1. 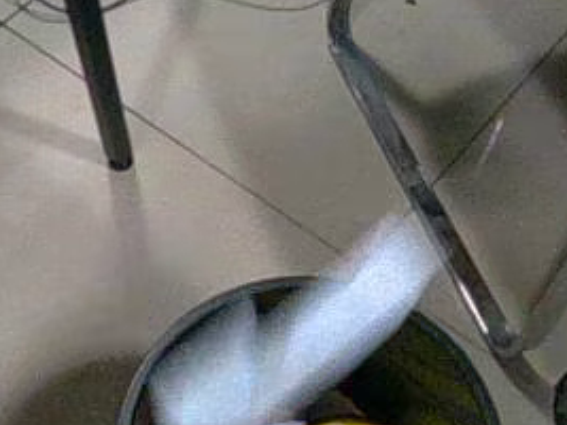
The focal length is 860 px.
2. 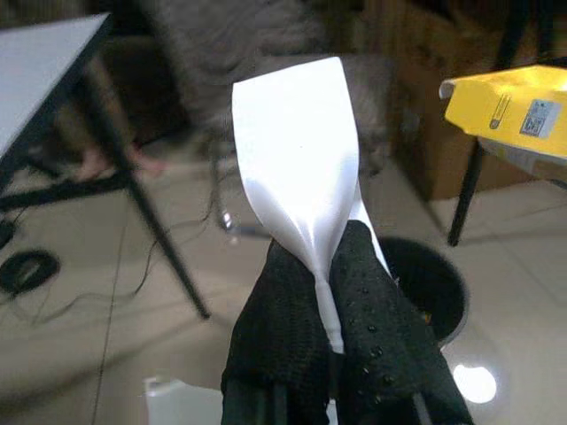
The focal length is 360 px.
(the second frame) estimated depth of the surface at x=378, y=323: 61 millimeters
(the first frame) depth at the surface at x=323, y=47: 1012 millimeters
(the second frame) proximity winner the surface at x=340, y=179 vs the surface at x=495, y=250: The surface at x=340, y=179
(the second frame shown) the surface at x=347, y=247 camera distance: 78 millimeters
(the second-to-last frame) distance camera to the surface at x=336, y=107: 970 millimeters
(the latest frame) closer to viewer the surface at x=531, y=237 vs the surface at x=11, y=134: The surface at x=11, y=134
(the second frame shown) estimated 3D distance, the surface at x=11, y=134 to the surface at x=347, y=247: 364 millimeters
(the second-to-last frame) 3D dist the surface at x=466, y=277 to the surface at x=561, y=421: 764 millimeters
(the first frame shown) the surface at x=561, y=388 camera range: 104 millimeters
